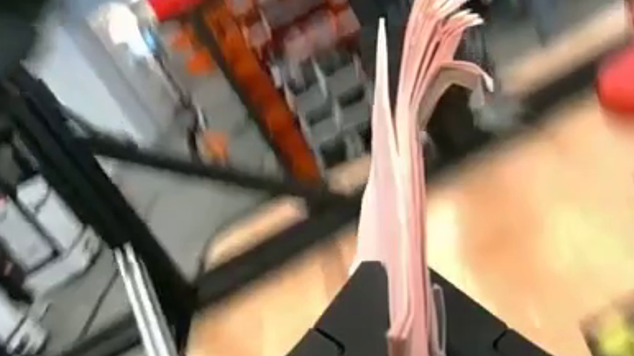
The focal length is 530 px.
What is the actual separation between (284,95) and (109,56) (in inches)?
102.98

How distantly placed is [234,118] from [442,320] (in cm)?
249.1

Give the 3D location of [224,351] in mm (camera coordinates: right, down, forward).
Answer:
(-87, 163, 498)

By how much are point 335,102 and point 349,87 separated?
0.257 feet

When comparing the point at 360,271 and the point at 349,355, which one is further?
the point at 360,271

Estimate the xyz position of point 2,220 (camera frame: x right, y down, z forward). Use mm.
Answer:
(-2002, 274, 3453)

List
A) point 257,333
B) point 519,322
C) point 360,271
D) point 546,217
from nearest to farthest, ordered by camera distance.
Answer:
point 360,271, point 519,322, point 546,217, point 257,333

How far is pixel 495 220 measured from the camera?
0.45 metres

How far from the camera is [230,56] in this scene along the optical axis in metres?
2.32

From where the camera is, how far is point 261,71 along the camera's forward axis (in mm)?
2318

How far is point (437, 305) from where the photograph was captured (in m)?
0.08

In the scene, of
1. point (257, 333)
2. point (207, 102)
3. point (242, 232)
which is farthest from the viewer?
point (207, 102)

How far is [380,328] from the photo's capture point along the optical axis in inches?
2.92

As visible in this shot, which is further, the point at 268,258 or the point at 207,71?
the point at 207,71

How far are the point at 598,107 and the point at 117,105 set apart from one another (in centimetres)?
438.4

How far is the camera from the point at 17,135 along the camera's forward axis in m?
0.51

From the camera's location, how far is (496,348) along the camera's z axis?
0.07 metres

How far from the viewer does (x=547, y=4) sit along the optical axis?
2336 mm

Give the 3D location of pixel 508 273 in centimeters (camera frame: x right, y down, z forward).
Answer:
(14.1, 7.0, 38.6)

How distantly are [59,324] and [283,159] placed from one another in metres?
1.79

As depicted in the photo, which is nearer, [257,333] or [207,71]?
[257,333]

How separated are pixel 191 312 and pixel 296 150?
190.9 centimetres

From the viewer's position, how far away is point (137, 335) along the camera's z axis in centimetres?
58.5
